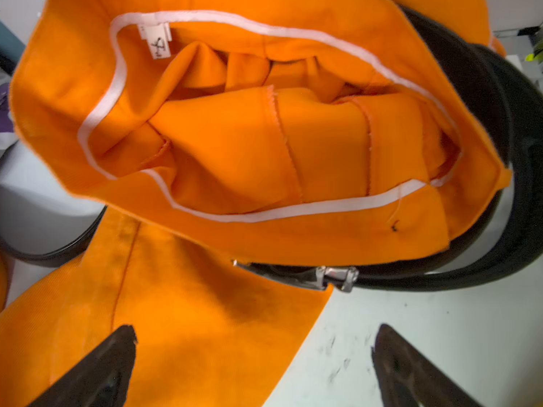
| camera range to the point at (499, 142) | 16.8 cm. |
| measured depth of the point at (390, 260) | 16.0 cm. |
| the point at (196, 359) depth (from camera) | 16.4 cm. |
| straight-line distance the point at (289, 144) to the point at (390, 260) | 9.3 cm. |
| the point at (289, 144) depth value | 15.7 cm. |
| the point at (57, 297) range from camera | 17.8 cm. |
